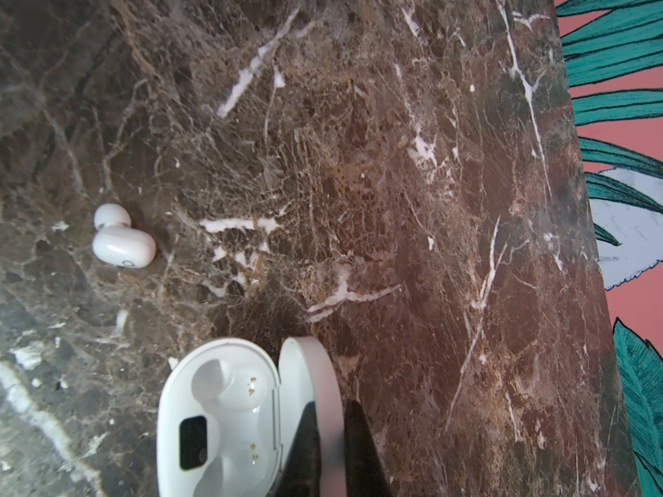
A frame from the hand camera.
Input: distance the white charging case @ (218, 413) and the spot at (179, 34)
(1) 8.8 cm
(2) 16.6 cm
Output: 2
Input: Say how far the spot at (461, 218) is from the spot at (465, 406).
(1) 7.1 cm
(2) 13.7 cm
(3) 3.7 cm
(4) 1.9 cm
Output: 2
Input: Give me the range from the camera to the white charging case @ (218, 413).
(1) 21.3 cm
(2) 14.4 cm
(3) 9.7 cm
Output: 3
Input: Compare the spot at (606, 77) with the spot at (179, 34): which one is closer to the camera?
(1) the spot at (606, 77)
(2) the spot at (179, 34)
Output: 2
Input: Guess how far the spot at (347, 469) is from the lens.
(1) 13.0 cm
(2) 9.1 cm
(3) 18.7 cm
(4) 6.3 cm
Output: 4
